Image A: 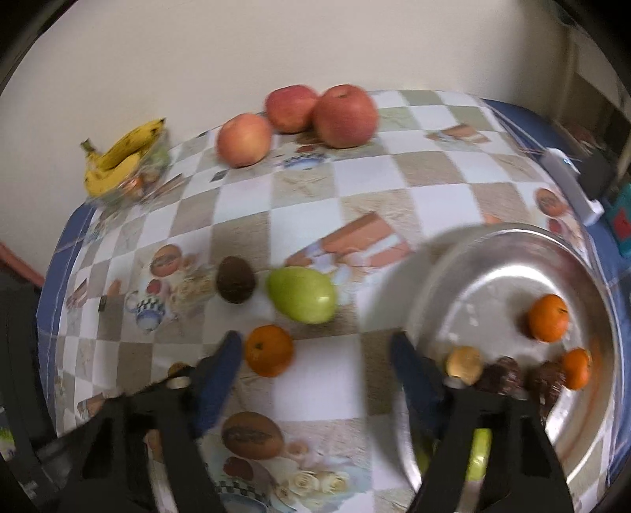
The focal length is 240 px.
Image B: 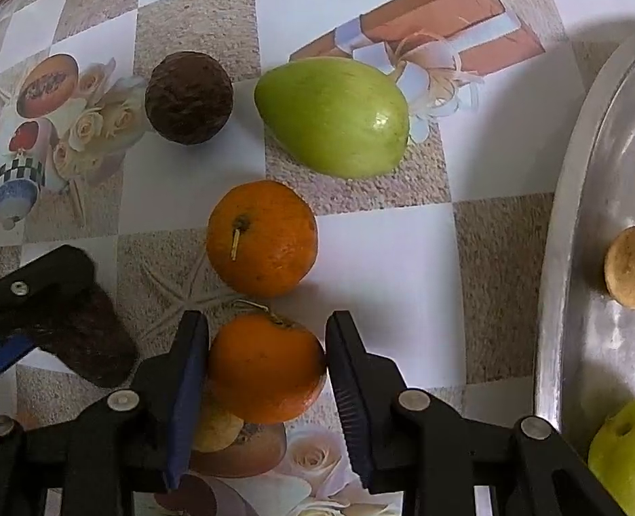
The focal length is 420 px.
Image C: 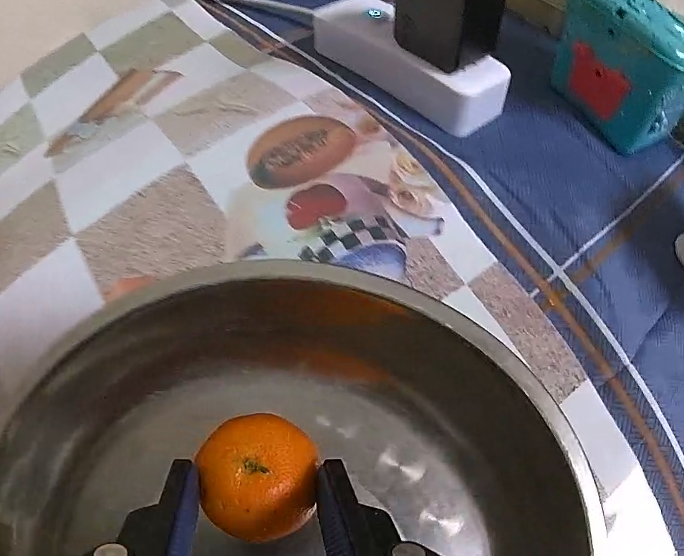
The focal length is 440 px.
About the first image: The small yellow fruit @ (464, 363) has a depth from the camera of 127 millimeters.
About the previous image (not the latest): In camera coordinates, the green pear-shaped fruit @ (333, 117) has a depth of 117 millimeters.
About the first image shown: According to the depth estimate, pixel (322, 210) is 217 millimeters from the camera.
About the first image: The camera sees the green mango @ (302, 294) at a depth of 157 millimeters.
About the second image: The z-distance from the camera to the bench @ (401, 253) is 140 millimeters.
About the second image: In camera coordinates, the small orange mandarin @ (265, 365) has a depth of 111 millimeters.
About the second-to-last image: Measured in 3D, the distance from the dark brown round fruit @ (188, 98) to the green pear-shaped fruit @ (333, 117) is 55 millimeters.
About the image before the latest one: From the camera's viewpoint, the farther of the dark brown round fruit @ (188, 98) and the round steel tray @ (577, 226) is the dark brown round fruit.
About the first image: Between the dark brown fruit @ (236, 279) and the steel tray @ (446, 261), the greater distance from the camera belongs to the dark brown fruit.
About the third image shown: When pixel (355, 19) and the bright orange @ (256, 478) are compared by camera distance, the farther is pixel (355, 19).
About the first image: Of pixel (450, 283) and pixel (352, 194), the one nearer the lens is pixel (450, 283).
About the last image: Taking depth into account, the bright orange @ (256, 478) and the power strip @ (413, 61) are 206 millimeters apart.
